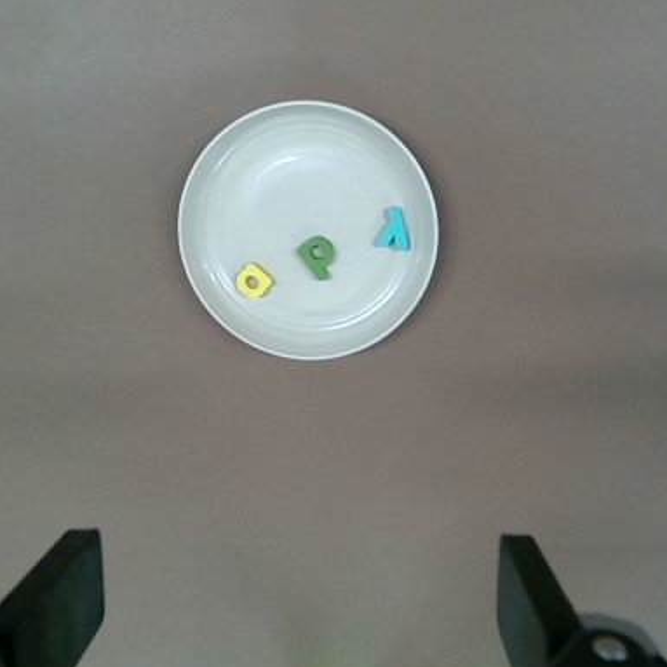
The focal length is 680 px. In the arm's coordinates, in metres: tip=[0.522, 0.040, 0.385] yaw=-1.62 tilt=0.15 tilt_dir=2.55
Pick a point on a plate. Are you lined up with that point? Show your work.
Plate: at (302, 171)
Spot straight below the gripper: (368, 263)
Offset right in the image ~ -0.051 m
Offset up in the image ~ 0.072 m
Image right, in the arm's axes = (cos(yaw), sin(yaw)) = (cos(-1.62), sin(-1.62)) = (-0.049, -0.999)
Image up, in the arm's axes = (-sin(yaw), cos(yaw)) = (0.999, -0.049)
Move = offset right * image right + offset up * image up = -0.051 * (-0.049, -0.999) + 0.072 * (0.999, -0.049) = (0.074, 0.047) m
Target = tip + move = (0.522, 0.040) + (0.074, 0.047) = (0.596, 0.087) m
Length of the move = sqrt(0.074**2 + 0.047**2) = 0.088 m
Lined up (within 0.02 m)? 0.088 >= 0.02, so no
